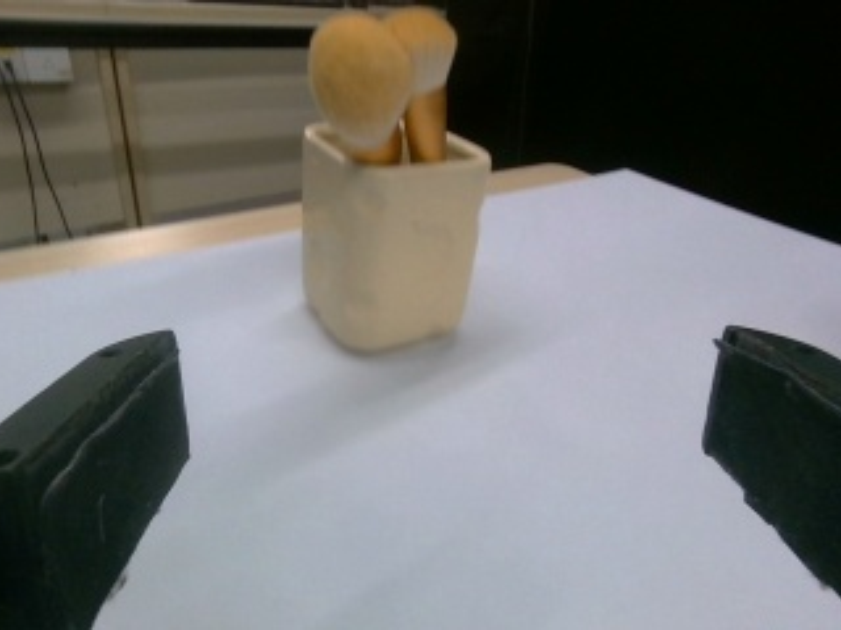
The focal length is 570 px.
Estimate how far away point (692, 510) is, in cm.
24.6
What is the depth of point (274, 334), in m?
0.332
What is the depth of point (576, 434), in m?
0.281
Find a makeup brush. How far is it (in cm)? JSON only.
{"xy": [358, 61], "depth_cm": 21.4}
